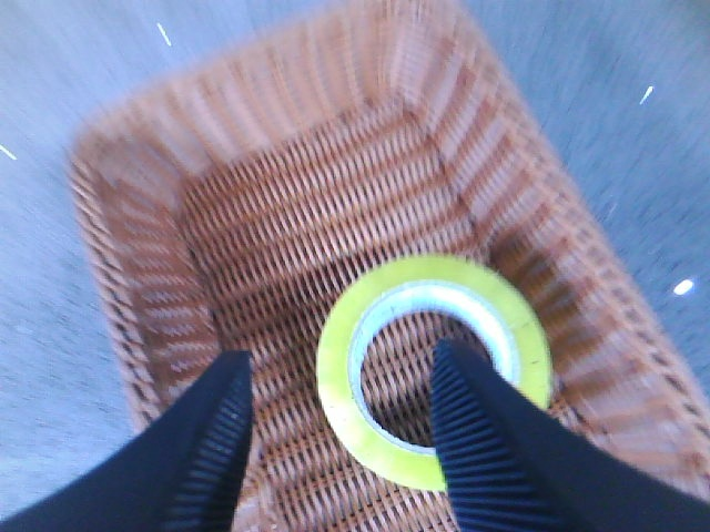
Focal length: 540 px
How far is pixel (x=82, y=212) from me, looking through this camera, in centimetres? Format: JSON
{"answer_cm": 30.5}
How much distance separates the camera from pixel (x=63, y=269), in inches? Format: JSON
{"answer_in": 14.6}
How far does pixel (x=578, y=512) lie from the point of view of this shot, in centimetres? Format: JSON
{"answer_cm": 6.0}
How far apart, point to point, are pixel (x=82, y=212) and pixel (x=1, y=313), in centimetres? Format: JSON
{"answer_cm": 12.4}
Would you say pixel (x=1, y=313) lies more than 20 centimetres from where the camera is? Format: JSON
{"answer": true}
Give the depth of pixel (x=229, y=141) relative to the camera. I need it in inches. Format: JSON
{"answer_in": 14.0}
